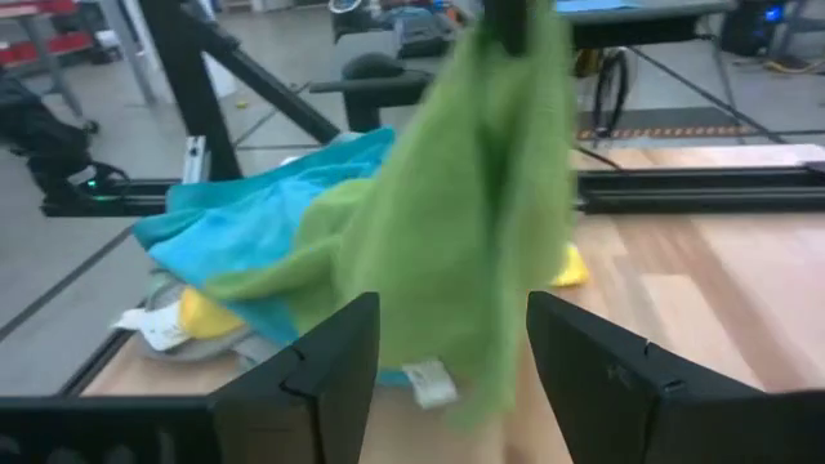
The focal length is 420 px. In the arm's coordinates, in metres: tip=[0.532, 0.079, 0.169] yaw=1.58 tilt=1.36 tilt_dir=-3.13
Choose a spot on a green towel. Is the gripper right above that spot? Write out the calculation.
Green towel: at (440, 233)
Where the gripper would land: below the image
Offset right in the image ≈ 0.001 m
Offset up in the image ≈ 0.069 m
Image right, in the arm's axes = (cos(yaw), sin(yaw)) = (cos(1.58), sin(1.58)) = (-0.009, 1.000)
Image up, in the arm's axes = (-sin(yaw), cos(yaw)) = (-1.000, -0.009)
Move = offset right · image right + offset up · image up = 0.001 · (-0.009, 1.000) + 0.069 · (-1.000, -0.009) = (-0.069, 0.000) m
New position = tip + move = (0.532, 0.079) + (-0.069, 0.000) = (0.463, 0.079) m
Length of the move = √((-0.069)² + 0.000²) = 0.069 m
Lined up (within 0.02 m)? 0.069 ≥ 0.02, so no
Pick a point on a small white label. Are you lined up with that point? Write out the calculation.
Small white label: at (433, 387)
Where the gripper would land: below the image
Offset right in the image ≈ -0.003 m
Offset up in the image ≈ 0.059 m
Image right, in the arm's axes = (cos(yaw), sin(yaw)) = (cos(1.58), sin(1.58)) = (-0.009, 1.000)
Image up, in the arm's axes = (-sin(yaw), cos(yaw)) = (-1.000, -0.009)
Move = offset right · image right + offset up · image up = -0.003 · (-0.009, 1.000) + 0.059 · (-1.000, -0.009) = (-0.059, -0.004) m
New position = tip + move = (0.532, 0.079) + (-0.059, -0.004) = (0.473, 0.075) m
Length of the move = √((-0.059)² + (-0.004)²) = 0.059 m
Lined up (within 0.02 m)? 0.059 ≥ 0.02, so no
